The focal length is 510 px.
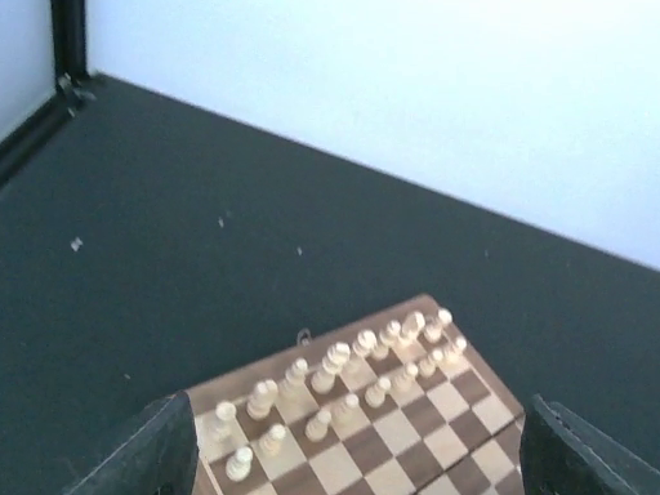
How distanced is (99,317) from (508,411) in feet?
1.162

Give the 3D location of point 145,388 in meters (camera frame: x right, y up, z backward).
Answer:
(-0.138, -0.105, -0.382)

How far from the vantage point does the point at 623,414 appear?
512mm

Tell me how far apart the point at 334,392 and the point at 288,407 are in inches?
1.61

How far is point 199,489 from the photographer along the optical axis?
0.322 metres

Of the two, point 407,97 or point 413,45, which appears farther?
point 407,97

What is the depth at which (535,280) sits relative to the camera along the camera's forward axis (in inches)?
24.56

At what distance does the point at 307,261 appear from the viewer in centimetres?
52.5

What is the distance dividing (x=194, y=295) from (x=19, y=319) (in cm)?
13.1

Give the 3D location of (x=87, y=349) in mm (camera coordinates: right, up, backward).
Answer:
(-184, -78, -389)

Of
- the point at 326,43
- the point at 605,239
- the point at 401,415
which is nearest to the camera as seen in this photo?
the point at 401,415

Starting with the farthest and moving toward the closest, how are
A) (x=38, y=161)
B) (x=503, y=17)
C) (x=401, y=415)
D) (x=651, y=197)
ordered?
(x=651, y=197), (x=503, y=17), (x=38, y=161), (x=401, y=415)

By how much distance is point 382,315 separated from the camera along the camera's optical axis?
47.5 cm

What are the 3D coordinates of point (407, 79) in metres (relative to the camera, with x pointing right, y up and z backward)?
(0.096, 0.207, -0.620)

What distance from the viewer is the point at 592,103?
0.608m

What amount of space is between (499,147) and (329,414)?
457mm

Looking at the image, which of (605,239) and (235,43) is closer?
(235,43)

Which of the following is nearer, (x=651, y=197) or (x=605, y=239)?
(x=651, y=197)

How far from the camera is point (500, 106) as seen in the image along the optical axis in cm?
62.7

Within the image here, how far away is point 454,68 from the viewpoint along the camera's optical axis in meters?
0.603

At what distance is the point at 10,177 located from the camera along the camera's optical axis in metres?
0.487

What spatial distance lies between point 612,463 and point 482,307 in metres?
0.514

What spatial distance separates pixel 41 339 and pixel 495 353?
41.0cm
